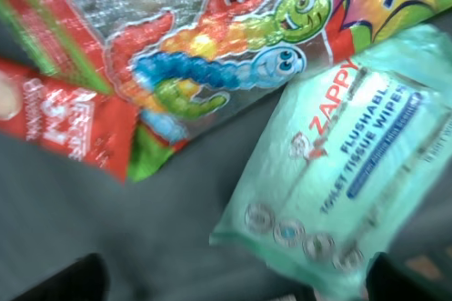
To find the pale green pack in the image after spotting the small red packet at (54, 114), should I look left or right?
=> right
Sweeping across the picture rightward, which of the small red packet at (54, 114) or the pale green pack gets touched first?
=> the small red packet
